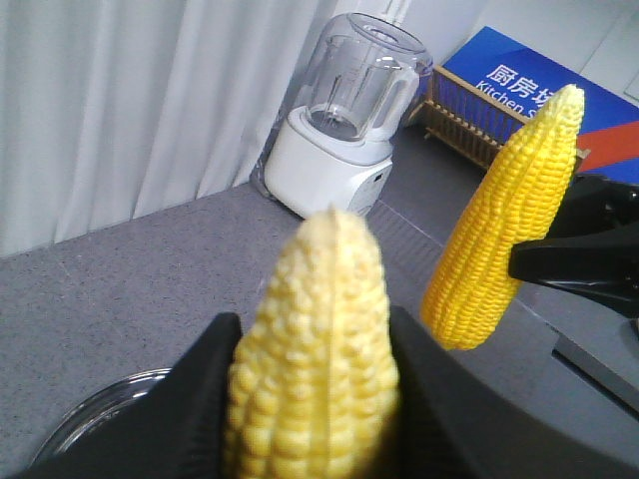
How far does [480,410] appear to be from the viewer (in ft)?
0.249

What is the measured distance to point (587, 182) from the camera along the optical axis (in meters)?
0.342

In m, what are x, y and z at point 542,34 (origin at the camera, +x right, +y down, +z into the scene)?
(0.651, -0.512, 1.381)

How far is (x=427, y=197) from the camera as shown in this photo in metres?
1.222

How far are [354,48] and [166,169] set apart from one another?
0.359m

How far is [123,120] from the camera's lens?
66.8 cm

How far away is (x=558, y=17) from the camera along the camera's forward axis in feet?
4.414

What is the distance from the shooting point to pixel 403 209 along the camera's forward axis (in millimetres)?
1130

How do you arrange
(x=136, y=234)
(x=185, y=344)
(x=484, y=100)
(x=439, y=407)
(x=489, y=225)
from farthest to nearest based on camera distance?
(x=484, y=100) > (x=136, y=234) > (x=185, y=344) > (x=489, y=225) > (x=439, y=407)

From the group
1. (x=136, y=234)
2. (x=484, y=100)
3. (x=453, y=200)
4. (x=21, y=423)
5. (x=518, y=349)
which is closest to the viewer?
(x=21, y=423)

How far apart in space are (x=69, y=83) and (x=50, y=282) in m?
0.258

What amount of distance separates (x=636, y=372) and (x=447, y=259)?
0.875 metres

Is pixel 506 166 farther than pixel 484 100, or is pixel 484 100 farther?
pixel 484 100

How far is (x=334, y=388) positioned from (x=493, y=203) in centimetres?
23.6

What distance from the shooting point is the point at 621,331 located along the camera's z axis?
3.417ft

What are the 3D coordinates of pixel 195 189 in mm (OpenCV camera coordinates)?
(-203, -52, 881)

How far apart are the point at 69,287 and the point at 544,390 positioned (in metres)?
0.926

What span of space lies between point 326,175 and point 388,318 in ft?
2.525

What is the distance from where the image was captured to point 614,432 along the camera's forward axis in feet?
3.169

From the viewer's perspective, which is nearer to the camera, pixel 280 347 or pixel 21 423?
pixel 280 347

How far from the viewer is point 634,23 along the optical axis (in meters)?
1.249

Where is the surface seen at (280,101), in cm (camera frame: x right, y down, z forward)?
(-5.1, -20.9, 87.8)

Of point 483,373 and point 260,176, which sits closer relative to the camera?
point 483,373
